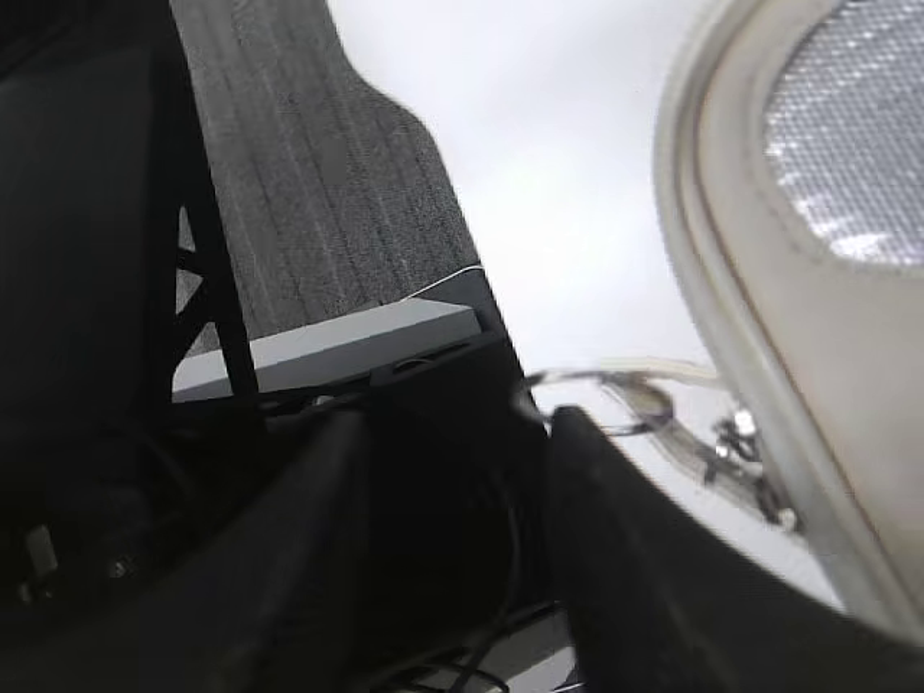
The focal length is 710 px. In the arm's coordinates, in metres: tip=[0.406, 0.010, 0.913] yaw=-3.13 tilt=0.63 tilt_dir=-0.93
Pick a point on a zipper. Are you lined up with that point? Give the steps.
Zipper: at (722, 441)
Where the gripper would land if it went straight down: (612, 413)
Gap right in the picture ≈ 0.038 m
Gap up in the picture ≈ -0.008 m
Picture right, in the arm's axes = (cos(yaw), sin(yaw)) = (cos(-3.13), sin(-3.13)) = (-1.000, -0.012)
Picture up, in the arm's axes = (-sin(yaw), cos(yaw)) = (0.012, -1.000)
Move = gap right * picture right + gap up * picture up = 0.038 * (-1.000, -0.012) + (-0.008) * (0.012, -1.000) = (-0.038, 0.008) m
Goal = tip + move = (0.406, 0.010) + (-0.038, 0.008) = (0.368, 0.018) m
Length of the move = sqrt((-0.038)^2 + 0.008^2) = 0.039 m
Lined up (within 0.02 m)? 0.039 >= 0.02, so no
